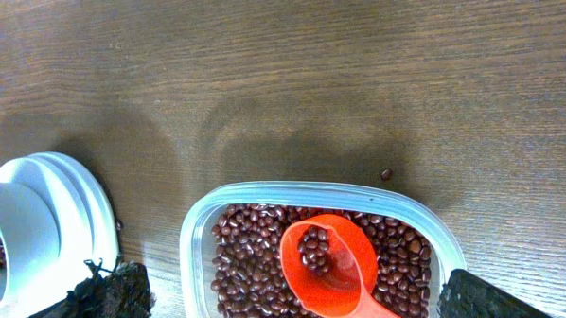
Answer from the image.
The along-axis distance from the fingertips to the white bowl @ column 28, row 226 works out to 14.4 centimeters.
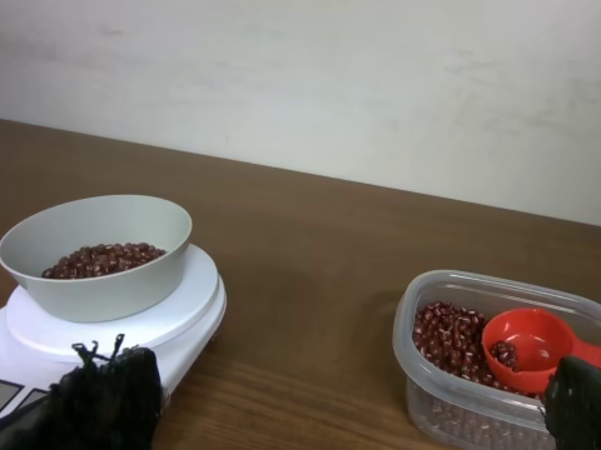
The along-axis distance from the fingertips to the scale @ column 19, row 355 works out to 13.3 centimeters.
